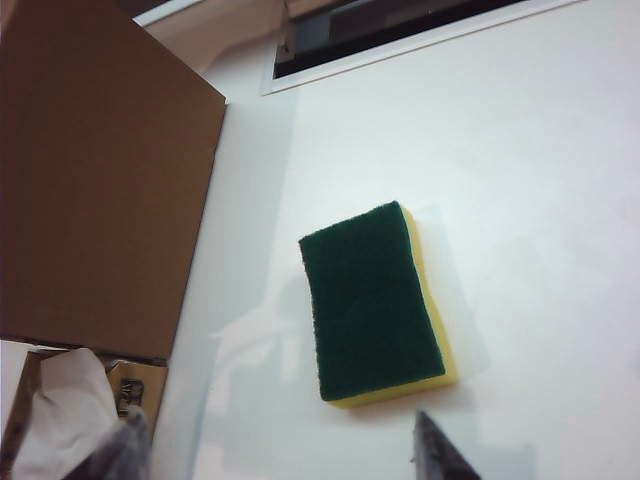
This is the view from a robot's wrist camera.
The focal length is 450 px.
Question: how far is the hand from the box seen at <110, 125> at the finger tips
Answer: Looks like 11.2 inches.

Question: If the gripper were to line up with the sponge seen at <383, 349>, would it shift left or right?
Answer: Right, that's it.

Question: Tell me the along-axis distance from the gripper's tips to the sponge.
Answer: 4.5 inches.

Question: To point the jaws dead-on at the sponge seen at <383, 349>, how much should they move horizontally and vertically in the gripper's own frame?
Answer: It's 1.5 inches right and 3.7 inches down in the gripper's frame.

